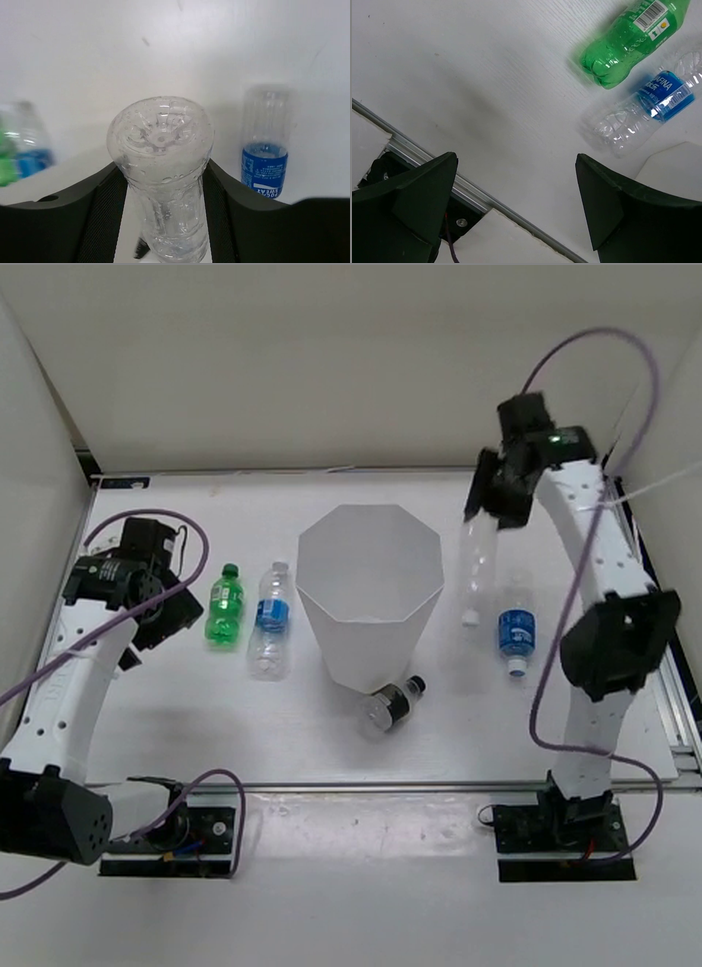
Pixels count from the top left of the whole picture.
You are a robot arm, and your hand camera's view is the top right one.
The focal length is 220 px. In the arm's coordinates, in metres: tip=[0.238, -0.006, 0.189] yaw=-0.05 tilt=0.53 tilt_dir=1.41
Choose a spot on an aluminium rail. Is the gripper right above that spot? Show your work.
Aluminium rail: pixel (416, 153)
Where the gripper would land: (512, 101)
Gap right in the picture ~ -0.158 m
Gap up in the picture ~ -0.084 m
Picture right, in the arm's axes = (cos(yaw), sin(yaw)) = (cos(-0.05), sin(-0.05)) = (0.999, -0.050)
Picture up, in the arm's axes = (-sin(yaw), cos(yaw)) = (0.050, 0.999)
Move = gap right * picture right + gap up * picture up = -0.158 * (0.999, -0.050) + (-0.084) * (0.050, 0.999) = (-0.162, -0.076) m
Target = tip + move = (0.238, -0.006) + (-0.162, -0.076) = (0.076, -0.082) m
Length of the move = sqrt((-0.162)**2 + (-0.076)**2) = 0.179 m
Lined up (within 0.02 m)? 0.179 >= 0.02, so no
